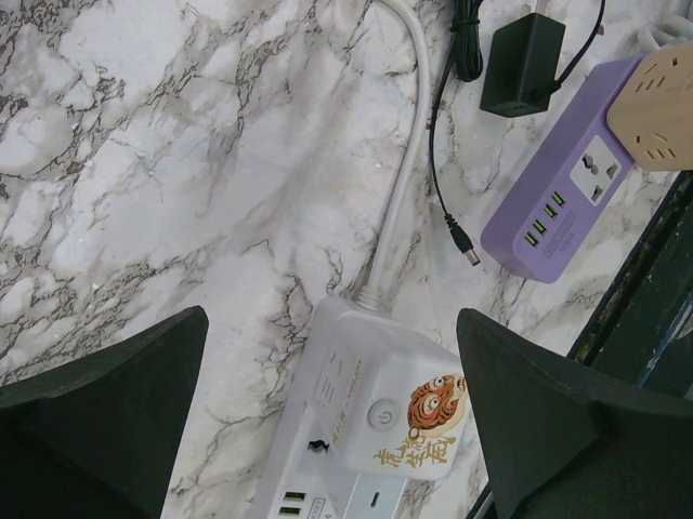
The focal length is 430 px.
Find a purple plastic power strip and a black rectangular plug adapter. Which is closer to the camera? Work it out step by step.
Purple plastic power strip: at (543, 222), depth: about 26.5 cm
Black rectangular plug adapter: at (525, 48), depth: about 23.6 cm
Comparison: 23.6 < 26.5
Closer to the camera: black rectangular plug adapter
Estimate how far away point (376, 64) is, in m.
0.241
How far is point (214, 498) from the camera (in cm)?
25.5
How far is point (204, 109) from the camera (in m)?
0.215
